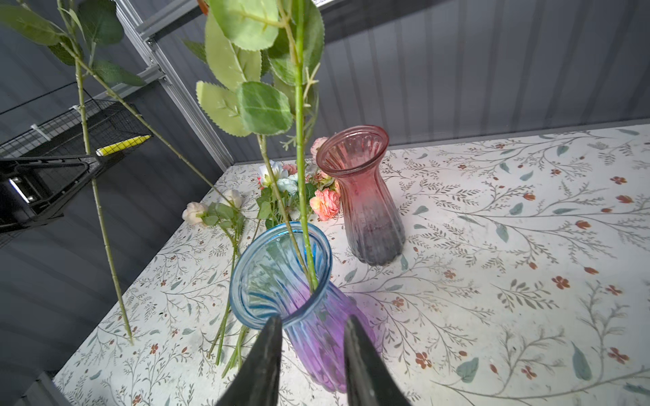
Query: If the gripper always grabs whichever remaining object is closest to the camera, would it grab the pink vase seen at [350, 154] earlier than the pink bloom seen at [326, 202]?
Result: yes
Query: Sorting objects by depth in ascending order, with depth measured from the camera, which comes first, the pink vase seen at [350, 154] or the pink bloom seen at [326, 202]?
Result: the pink vase
